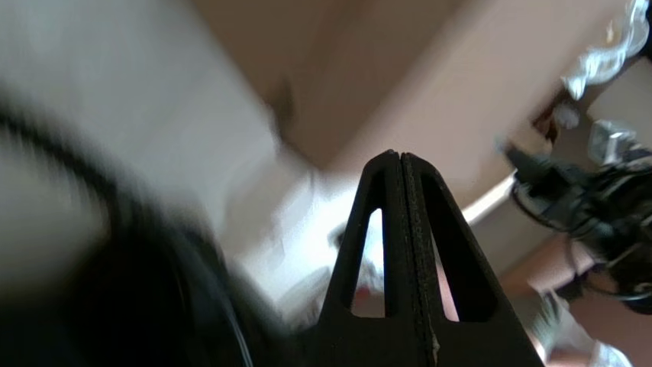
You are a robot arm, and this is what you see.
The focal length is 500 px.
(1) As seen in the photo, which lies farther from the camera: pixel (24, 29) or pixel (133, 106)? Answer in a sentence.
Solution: Pixel (133, 106) is more distant.
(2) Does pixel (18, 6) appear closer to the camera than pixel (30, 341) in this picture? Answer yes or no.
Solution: yes
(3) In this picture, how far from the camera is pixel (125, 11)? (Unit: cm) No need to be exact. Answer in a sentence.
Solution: It's roughly 32 centimetres from the lens.
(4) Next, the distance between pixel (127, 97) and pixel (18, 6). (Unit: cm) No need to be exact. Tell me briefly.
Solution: Best guess: 11 centimetres.
